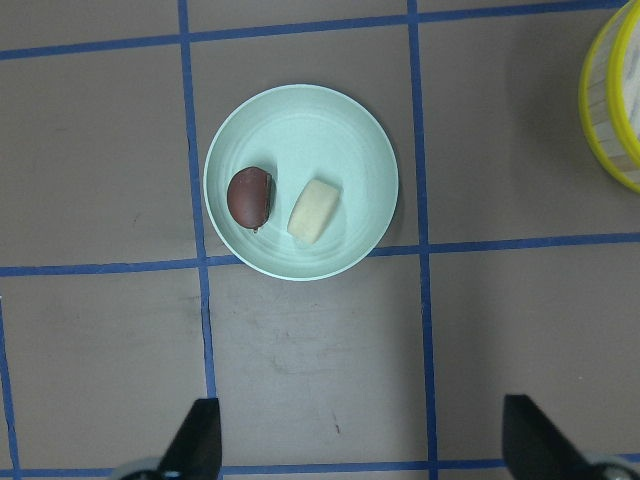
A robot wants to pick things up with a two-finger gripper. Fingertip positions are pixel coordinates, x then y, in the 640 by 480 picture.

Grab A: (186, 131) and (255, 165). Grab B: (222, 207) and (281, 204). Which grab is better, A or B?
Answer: B

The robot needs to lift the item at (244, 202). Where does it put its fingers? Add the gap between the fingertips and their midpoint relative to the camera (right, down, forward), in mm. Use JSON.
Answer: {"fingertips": [[223, 195], [280, 199]], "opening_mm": 61, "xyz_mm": [-76, -44, 489]}

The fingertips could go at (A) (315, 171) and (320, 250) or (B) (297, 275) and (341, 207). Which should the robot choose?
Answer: A

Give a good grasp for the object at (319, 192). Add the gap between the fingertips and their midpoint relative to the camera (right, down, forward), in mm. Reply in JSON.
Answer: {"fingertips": [[289, 199], [338, 223]], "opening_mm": 58, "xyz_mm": [-11, -30, 489]}

